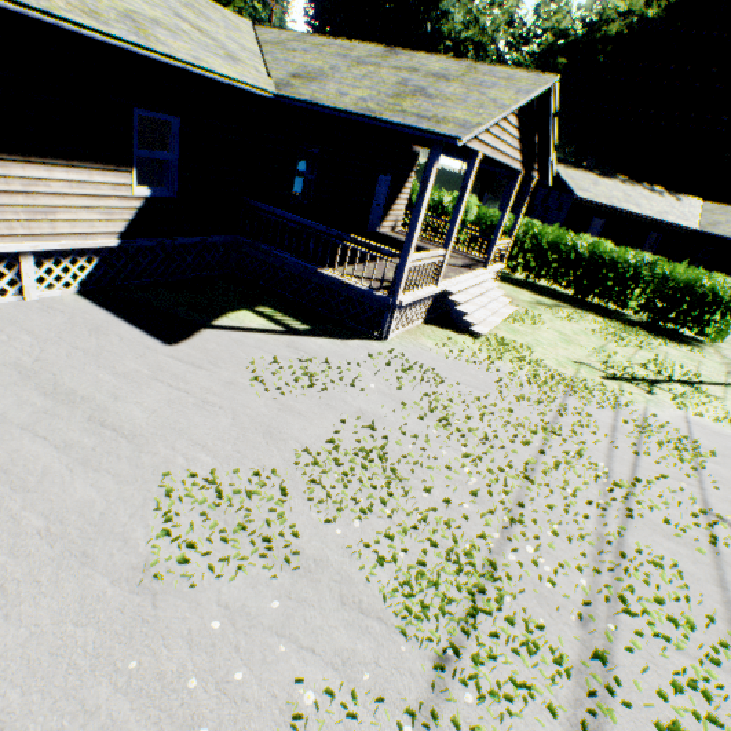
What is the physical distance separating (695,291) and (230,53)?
1919 cm

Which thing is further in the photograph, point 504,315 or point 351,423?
point 504,315

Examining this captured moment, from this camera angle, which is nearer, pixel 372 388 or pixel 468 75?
pixel 372 388

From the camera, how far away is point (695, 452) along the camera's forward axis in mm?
9048

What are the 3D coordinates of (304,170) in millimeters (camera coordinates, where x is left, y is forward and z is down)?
(2931, 21664, -9554)

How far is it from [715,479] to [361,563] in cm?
753

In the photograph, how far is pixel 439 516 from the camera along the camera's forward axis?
219 inches

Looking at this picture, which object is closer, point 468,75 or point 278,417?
point 278,417

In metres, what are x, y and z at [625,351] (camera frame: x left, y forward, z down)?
(-8.82, 14.75, -0.47)

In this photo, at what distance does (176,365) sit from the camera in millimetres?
7427

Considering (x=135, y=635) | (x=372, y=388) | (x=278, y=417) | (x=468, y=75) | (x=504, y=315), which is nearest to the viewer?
(x=135, y=635)

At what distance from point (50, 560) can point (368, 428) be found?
426 cm

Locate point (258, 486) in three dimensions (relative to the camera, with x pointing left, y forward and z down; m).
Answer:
(1.29, 5.35, 1.47)

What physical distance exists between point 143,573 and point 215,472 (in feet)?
4.87

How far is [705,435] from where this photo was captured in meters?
9.98

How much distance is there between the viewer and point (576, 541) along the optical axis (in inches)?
229

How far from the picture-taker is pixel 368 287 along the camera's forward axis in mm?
10304

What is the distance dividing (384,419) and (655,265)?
17478 millimetres

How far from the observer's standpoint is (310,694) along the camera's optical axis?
11.3 feet

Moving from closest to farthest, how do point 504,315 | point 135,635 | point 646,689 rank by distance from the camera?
point 135,635 < point 646,689 < point 504,315

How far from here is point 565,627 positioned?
459 cm

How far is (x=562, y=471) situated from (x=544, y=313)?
11011 millimetres

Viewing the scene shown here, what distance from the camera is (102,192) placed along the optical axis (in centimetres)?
854
